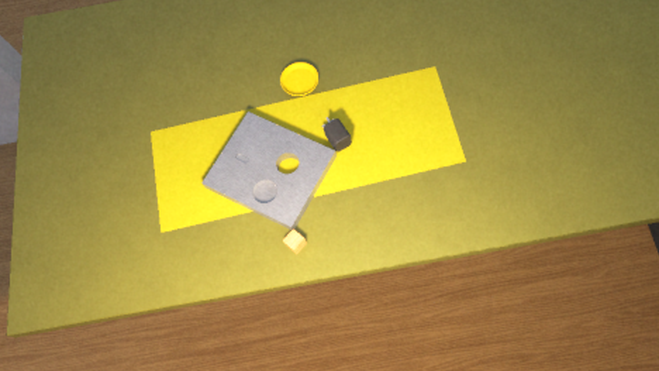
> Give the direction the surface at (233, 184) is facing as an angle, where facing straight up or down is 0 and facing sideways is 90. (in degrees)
About 0°.
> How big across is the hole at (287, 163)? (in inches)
About 1.8 in.
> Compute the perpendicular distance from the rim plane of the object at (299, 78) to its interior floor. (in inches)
About 0.4 in.
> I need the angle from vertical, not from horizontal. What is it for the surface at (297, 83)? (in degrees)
About 90°.
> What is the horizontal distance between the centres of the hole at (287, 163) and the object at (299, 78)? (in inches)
About 7.9 in.
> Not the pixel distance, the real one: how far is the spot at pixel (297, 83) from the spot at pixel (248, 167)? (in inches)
About 8.6 in.
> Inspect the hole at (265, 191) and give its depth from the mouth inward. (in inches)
About 0.5 in.
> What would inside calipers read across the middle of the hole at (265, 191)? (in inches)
About 1.9 in.
